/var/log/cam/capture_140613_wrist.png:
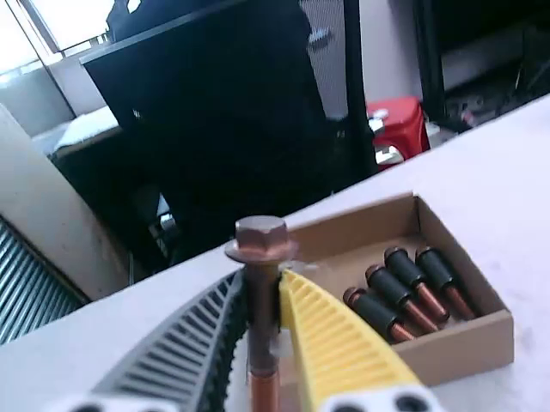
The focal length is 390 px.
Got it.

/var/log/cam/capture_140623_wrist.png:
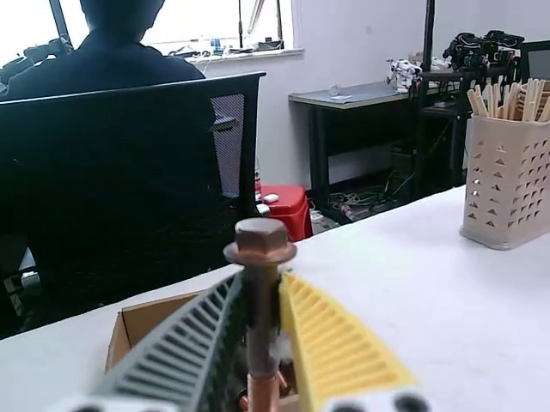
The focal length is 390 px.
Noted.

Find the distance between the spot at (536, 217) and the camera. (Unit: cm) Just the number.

60.2

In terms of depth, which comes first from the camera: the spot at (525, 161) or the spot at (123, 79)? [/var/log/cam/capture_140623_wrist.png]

spot at (525, 161)

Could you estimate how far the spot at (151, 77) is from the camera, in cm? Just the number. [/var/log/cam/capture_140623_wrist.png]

85.3

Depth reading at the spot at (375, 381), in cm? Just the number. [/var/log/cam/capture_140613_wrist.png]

8.5

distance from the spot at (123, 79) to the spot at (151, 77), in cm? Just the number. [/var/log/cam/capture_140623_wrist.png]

5.9

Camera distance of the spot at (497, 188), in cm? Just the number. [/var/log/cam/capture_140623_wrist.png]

58.6

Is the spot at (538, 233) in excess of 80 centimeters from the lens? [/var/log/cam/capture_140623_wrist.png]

No

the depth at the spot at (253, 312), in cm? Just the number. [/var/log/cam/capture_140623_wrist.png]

12.5

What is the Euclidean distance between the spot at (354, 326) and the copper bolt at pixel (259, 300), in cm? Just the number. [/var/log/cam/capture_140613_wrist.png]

3.4

